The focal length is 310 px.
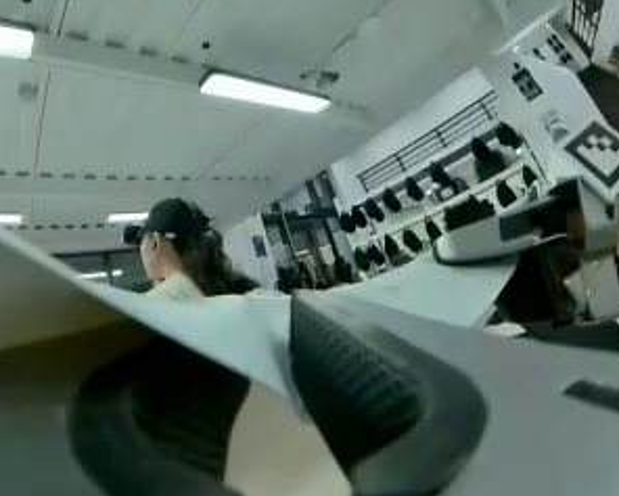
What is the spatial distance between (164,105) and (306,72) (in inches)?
50.82

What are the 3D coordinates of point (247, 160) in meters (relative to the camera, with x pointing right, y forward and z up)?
(-0.787, 3.876, 1.105)

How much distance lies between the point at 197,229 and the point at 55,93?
1954 millimetres

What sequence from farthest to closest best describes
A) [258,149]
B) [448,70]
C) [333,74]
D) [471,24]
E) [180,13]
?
[258,149]
[448,70]
[471,24]
[333,74]
[180,13]

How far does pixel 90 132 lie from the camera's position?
219.7 centimetres

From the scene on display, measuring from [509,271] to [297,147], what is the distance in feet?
13.158

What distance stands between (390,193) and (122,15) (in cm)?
281.2

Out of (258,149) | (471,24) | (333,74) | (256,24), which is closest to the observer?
(256,24)

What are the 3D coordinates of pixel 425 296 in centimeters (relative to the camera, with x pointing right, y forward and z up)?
(9.2, 25.9, -4.1)

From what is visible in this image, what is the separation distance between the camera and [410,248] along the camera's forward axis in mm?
3204

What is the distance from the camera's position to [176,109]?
2.343 m

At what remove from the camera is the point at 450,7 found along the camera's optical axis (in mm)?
2161

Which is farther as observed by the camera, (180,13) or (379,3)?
(379,3)

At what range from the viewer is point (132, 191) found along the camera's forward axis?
3.367 meters

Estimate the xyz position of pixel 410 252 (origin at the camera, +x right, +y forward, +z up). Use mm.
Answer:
(1010, 3216, -66)

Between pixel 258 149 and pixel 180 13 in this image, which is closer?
pixel 180 13

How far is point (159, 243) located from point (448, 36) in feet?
10.849

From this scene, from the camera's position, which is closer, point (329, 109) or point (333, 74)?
point (333, 74)

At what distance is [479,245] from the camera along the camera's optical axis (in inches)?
10.20

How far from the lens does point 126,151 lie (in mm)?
2698

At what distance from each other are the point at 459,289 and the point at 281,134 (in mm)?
3517

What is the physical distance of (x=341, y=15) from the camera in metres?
1.903

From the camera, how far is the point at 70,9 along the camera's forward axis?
1063 mm
